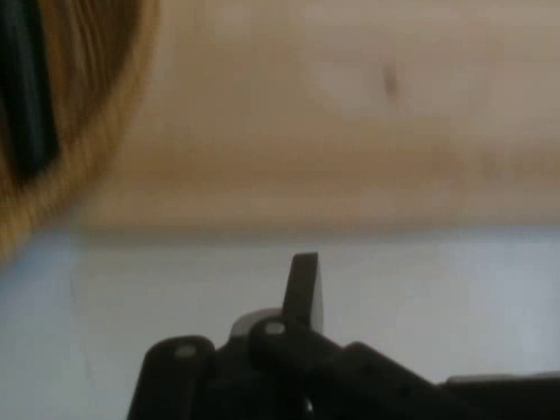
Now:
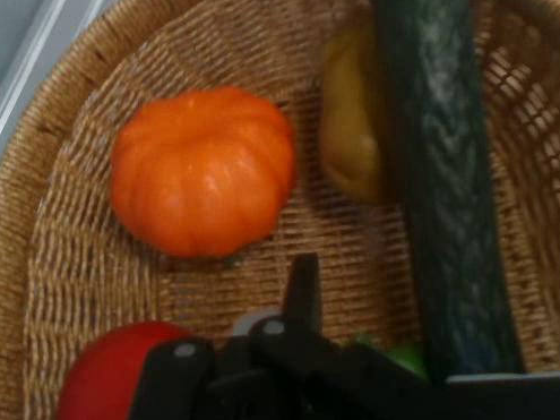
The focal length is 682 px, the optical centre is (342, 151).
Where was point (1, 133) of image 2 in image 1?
out of view
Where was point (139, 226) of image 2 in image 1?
out of view
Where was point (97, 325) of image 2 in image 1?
out of view
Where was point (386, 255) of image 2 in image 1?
out of view
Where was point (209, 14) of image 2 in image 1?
out of view
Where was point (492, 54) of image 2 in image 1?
out of view
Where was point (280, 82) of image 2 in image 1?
out of view
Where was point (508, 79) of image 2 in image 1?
out of view
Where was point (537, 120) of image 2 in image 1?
out of view
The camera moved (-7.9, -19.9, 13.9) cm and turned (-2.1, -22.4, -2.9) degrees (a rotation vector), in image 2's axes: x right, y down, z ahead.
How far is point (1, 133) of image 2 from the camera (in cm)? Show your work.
Same point in image 1: out of view, so can't triangulate
Estimated depth ≈ 47.8 cm
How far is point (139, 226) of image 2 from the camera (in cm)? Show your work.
Same point in image 1: out of view, so can't triangulate
Estimated depth ≈ 28.2 cm
